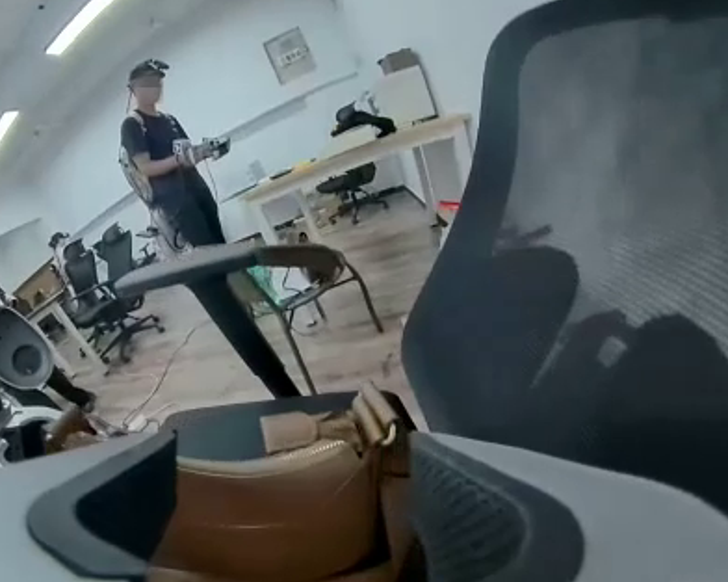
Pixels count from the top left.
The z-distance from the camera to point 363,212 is 2.99 m.
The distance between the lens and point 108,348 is 1.85 m.
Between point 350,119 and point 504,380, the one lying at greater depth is point 350,119.
